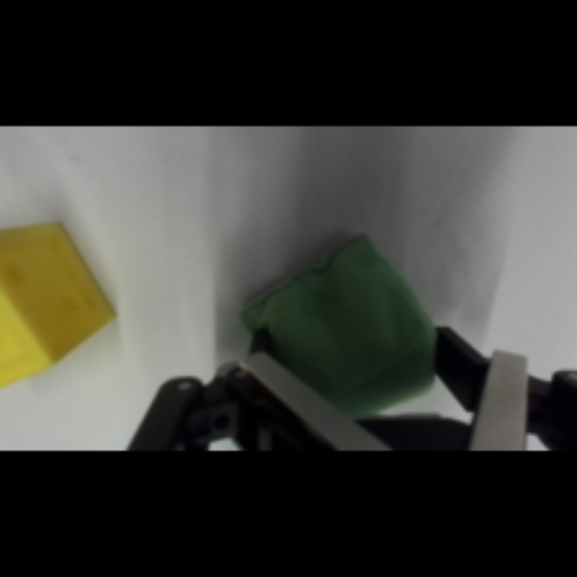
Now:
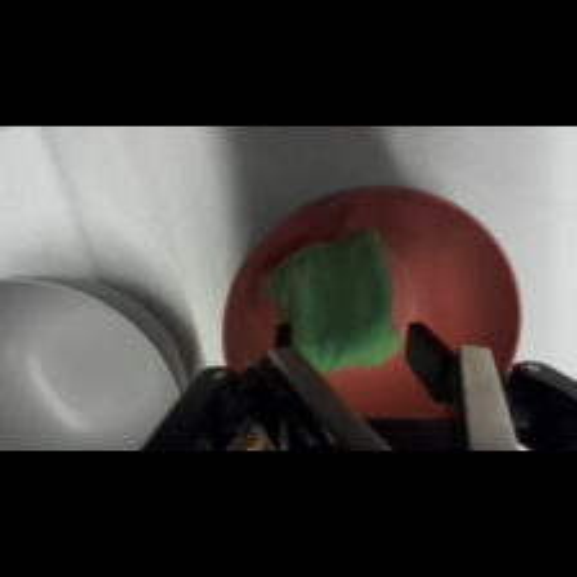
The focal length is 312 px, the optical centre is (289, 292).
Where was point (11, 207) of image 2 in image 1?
out of view
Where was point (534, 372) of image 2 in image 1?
on the gripper
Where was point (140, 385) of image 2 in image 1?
out of view
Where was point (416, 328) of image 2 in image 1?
on the gripper
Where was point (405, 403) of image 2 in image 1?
out of view
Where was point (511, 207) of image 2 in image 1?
out of view
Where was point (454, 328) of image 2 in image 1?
out of view
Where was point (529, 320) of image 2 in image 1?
out of view
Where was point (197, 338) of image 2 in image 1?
out of view
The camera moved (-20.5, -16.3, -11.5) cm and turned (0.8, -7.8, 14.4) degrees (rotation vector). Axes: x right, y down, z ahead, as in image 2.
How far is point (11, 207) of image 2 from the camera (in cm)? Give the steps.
Match in image 1: out of view, so can't triangulate
Depth ≈ 22.0 cm
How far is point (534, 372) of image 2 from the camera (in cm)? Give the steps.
Match in image 1: it moves with the camera, so can't triangulate
Depth ≈ 10.2 cm
